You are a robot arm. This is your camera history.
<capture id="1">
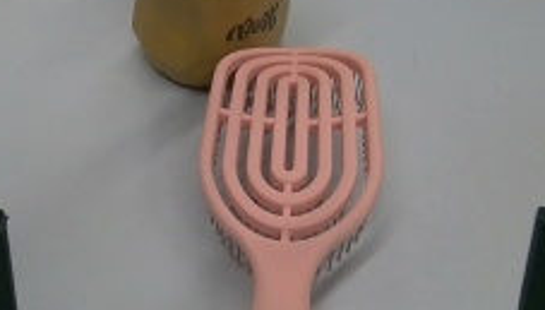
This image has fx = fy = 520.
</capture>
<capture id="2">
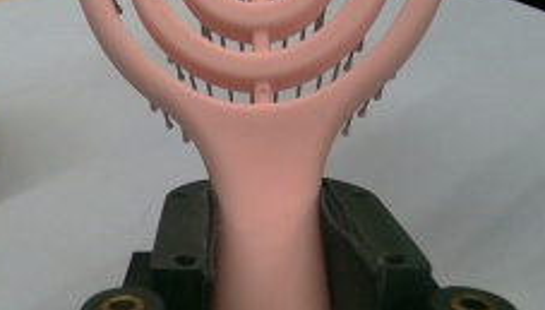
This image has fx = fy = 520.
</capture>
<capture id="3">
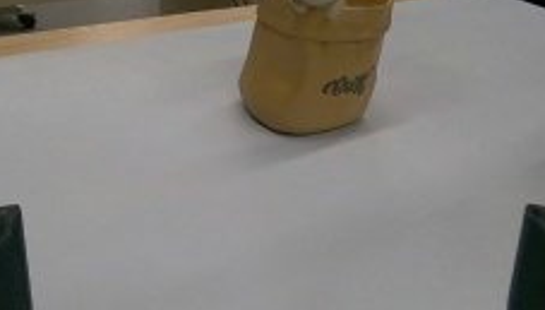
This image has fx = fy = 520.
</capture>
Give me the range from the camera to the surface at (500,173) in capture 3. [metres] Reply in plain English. The camera sees the surface at (500,173) in capture 3 at a depth of 0.320 m.
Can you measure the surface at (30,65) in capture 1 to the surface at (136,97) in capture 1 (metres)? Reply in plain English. In the real scene, the surface at (30,65) in capture 1 and the surface at (136,97) in capture 1 are separated by 0.067 m, point to point.
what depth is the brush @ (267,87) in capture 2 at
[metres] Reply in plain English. The camera is separated from the brush @ (267,87) in capture 2 by 0.086 m.
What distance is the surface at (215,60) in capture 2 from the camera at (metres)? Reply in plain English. Looking through the camera, the surface at (215,60) in capture 2 is about 0.085 m away.
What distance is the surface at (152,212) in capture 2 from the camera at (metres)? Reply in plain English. The camera is separated from the surface at (152,212) in capture 2 by 0.219 m.
